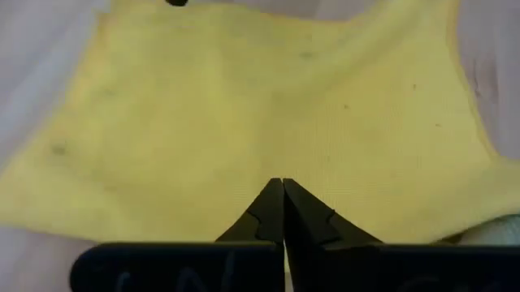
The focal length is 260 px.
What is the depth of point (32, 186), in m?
0.166
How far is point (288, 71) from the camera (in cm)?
20.0
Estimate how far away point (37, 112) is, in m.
0.198
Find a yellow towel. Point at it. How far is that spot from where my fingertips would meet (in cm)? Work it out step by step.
Where the fingertips would meet: pixel (286, 194), depth ≈ 11.0 cm
Yellow towel: pixel (228, 96), depth ≈ 19.1 cm
Forward = object depth − fingertip depth = 19.1 − 11.0 = 8.1 cm
Right of the fingertips ≈ -3.4 cm
Down from the fingertips ≈ -5.7 cm
Distance = √(forward² + right² + down²) = √(8.1² + (-3.4)² + (-5.7)²) = 10.5 cm
